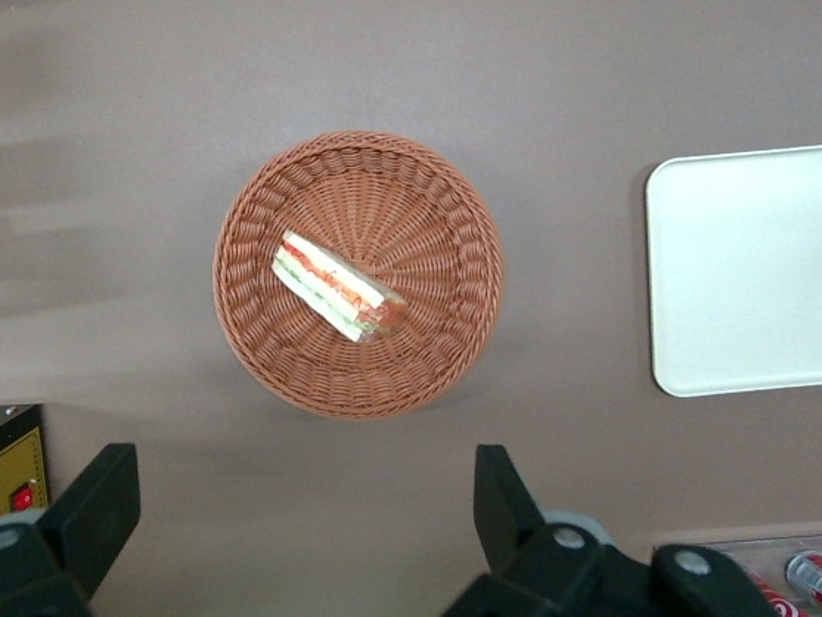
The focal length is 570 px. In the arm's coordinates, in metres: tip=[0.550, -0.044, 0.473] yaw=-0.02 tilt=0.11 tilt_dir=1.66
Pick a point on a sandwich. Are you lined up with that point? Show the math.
Sandwich: pixel (337, 288)
Where the gripper would land: (342, 304)
Gap right in the picture ~ -0.005 m
Gap up in the picture ~ 0.014 m
Picture right, in the arm's axes = (cos(yaw), sin(yaw)) = (cos(-0.02), sin(-0.02)) = (1.000, -0.020)
Picture up, in the arm's axes = (-sin(yaw), cos(yaw)) = (0.020, 1.000)
Move = gap right * picture right + gap up * picture up = -0.005 * (1.000, -0.020) + 0.014 * (0.020, 1.000) = (-0.005, 0.014) m
Goal = tip + move = (0.550, -0.044) + (-0.005, 0.014) = (0.545, -0.030) m
Length of the move = sqrt((-0.005)**2 + 0.014**2) = 0.015 m
Lined up (within 0.02 m)? 0.015 < 0.02, so yes
